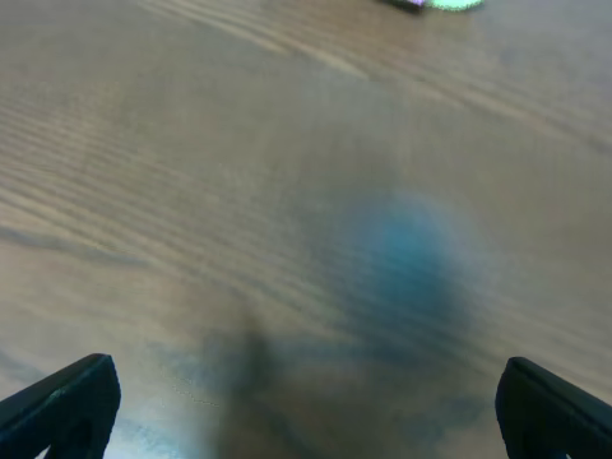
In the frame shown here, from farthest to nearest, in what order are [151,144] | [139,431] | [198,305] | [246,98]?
[246,98] > [151,144] > [198,305] > [139,431]

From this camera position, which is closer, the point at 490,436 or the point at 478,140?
the point at 490,436

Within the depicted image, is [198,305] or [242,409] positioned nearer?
[242,409]

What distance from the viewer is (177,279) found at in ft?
0.707

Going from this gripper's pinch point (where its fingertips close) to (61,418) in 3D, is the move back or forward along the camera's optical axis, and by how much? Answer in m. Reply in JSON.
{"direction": "back", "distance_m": 0.018}

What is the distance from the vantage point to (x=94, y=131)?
25.2 centimetres

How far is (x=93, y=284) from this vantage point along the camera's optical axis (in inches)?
8.26

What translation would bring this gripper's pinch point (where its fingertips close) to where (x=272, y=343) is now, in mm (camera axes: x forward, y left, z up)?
(110, 15, -23)

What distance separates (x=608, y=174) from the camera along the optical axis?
0.279 metres

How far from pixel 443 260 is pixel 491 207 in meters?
0.053

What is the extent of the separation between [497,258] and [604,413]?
184mm

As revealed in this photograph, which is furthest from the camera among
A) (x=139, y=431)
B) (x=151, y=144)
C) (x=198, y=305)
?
(x=151, y=144)

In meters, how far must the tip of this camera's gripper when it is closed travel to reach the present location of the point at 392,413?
0.122

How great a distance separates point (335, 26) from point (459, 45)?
3.88 inches

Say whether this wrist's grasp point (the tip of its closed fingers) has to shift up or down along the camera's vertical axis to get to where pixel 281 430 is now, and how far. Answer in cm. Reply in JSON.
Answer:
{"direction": "down", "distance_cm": 5.8}

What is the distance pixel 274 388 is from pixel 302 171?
0.126 m

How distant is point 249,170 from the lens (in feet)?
0.822

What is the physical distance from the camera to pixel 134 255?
219 millimetres

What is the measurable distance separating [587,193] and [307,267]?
19.3 centimetres

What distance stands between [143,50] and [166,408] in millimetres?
236

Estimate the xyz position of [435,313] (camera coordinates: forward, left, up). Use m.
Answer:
(0.221, -0.069, -0.044)

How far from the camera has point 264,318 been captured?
0.211 metres

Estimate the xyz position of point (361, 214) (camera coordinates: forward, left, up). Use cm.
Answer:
(24.4, -3.2, 0.9)

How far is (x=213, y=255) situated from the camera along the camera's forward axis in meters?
0.223

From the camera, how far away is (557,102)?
1.004ft

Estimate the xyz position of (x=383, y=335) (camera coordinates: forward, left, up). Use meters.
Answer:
(0.213, -0.039, -0.055)

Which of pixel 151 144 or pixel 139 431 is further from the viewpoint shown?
pixel 151 144
